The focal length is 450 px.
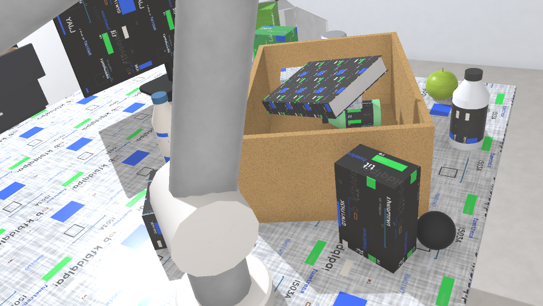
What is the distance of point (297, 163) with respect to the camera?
687 millimetres

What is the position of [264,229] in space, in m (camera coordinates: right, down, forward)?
(-0.012, 0.129, 0.749)

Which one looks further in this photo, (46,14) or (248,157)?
(248,157)

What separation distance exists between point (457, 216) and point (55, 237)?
2.287 ft

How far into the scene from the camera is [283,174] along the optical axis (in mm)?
702

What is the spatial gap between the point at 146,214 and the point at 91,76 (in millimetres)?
568

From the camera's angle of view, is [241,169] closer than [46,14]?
No

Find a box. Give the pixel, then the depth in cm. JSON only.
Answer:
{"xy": [377, 205], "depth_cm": 59.2}

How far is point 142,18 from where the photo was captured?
46.02 inches

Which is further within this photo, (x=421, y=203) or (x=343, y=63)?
(x=343, y=63)

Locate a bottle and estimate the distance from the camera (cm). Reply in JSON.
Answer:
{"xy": [469, 112], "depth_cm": 81.3}

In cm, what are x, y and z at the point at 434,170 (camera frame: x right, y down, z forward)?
(30.0, 3.2, 82.0)

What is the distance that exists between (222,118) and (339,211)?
0.286m

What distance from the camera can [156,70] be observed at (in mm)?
1440

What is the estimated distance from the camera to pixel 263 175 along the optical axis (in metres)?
0.707

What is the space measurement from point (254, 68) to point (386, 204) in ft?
1.438

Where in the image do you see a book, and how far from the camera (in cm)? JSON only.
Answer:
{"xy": [325, 87], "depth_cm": 72.2}

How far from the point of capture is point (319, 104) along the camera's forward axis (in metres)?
0.686

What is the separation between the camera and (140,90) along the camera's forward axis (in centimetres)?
130.1

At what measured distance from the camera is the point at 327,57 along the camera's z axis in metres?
0.996
